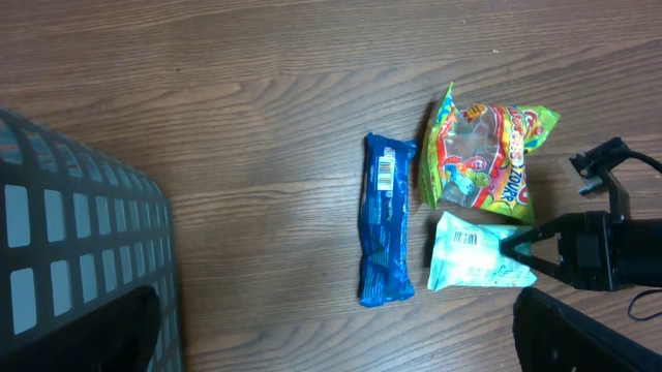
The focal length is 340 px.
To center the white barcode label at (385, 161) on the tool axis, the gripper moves 5.7 centimetres right and 6.3 centimetres down.
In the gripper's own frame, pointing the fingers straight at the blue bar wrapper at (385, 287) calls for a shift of 5.6 centimetres right and 18.0 centimetres down.
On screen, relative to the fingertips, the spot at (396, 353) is lower.
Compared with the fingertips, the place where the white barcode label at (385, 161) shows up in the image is higher.
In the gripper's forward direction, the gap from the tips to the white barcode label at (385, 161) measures 26.7 centimetres.
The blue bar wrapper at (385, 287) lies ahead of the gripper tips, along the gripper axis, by 20.1 centimetres.
